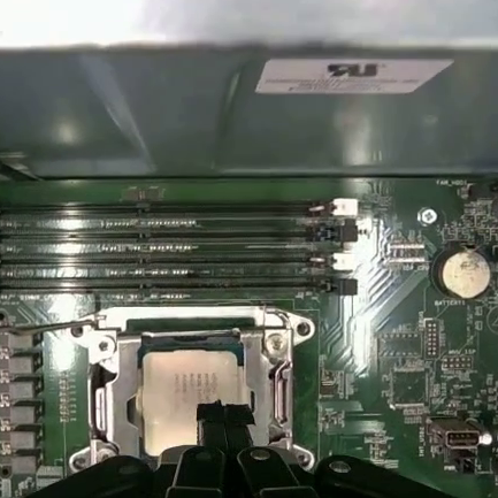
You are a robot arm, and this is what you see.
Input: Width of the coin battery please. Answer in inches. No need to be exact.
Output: 1in
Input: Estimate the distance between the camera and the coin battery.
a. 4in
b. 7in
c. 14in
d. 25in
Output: b
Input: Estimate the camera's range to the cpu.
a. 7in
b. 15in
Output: a
